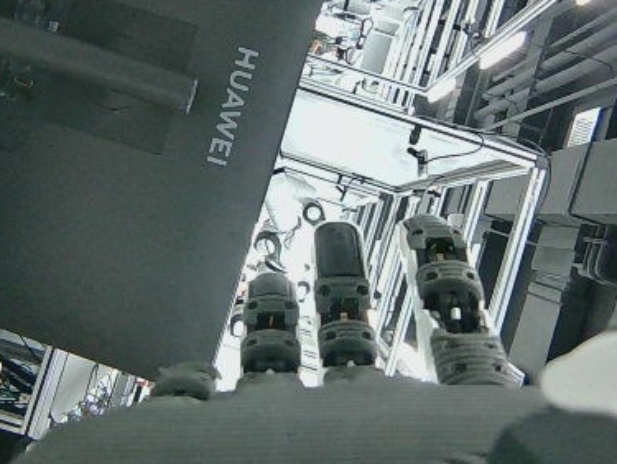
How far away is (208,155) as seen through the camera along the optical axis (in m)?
0.680

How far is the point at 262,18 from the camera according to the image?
667 millimetres

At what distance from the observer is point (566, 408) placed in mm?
98

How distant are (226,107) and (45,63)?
158mm

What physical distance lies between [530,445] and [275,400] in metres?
0.049

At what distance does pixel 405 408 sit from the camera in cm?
12.5

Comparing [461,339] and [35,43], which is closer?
[461,339]

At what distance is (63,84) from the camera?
687mm

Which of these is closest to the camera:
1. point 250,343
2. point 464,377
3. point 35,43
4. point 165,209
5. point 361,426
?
point 361,426

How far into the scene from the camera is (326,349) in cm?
23.9

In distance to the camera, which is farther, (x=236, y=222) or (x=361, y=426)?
(x=236, y=222)

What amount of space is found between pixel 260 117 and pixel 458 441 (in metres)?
0.578

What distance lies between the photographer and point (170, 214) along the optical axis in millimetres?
688

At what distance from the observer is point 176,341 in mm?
700

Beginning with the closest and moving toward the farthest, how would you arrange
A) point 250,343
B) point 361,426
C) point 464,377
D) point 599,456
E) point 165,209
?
point 599,456
point 361,426
point 464,377
point 250,343
point 165,209

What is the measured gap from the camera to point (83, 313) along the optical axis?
707 mm

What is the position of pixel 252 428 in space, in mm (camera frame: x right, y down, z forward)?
(-9, 30, 118)

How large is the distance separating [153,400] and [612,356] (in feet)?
0.251

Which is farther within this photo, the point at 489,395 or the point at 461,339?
the point at 461,339

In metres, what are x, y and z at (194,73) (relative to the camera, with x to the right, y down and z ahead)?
(-0.101, -0.142, 0.673)

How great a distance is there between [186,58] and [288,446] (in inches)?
23.59

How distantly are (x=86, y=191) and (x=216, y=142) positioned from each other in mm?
129

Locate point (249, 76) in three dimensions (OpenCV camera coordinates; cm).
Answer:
(-5.3, -13.8, 67.1)
